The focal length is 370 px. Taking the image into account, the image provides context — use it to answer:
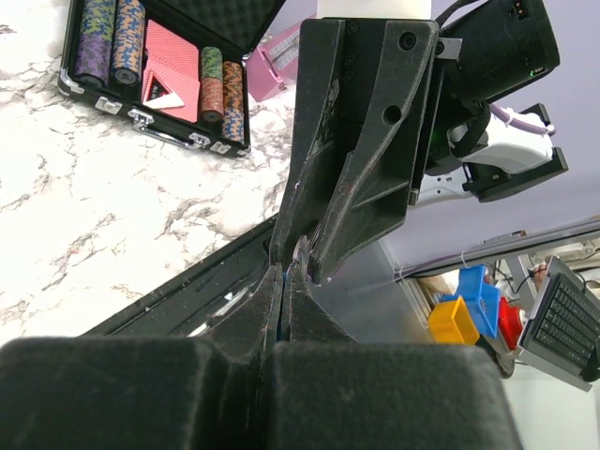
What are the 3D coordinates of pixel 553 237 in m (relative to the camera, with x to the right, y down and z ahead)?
(0.519, 0.017, 0.751)

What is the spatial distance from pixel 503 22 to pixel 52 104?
1.701 ft

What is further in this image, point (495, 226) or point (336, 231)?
point (495, 226)

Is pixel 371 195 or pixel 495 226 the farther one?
pixel 495 226

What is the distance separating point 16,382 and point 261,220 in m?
0.659

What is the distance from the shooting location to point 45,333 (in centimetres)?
40.3

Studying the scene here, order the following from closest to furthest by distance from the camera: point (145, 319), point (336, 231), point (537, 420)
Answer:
point (336, 231), point (145, 319), point (537, 420)

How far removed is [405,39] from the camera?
162mm

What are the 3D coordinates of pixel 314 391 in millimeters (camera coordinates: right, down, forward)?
(1, 14, 31)

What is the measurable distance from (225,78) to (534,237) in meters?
0.709

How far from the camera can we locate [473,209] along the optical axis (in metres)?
0.833

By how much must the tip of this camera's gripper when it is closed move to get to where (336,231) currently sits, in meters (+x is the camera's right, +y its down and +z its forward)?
(0.021, -0.018, 0.007)

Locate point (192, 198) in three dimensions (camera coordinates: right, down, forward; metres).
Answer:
(-0.177, -0.050, 0.592)

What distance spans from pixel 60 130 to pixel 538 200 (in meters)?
0.859

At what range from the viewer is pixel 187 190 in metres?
0.589

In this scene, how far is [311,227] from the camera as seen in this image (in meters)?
0.194

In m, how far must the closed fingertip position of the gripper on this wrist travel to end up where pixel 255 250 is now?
0.515

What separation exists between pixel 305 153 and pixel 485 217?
775 millimetres

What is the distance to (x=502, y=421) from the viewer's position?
30mm

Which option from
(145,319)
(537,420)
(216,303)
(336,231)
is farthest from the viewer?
(537,420)

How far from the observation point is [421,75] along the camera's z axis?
160mm

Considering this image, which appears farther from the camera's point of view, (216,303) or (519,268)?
(519,268)

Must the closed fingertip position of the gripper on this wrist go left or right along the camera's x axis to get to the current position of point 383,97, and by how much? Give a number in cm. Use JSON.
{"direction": "right", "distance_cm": 4.3}

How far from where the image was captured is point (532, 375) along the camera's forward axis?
2.658m

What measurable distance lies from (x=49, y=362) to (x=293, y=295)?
0.081 meters

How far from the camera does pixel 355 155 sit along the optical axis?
16.4 cm

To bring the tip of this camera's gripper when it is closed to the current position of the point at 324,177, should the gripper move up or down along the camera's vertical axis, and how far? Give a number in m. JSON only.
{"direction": "up", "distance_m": 0.046}
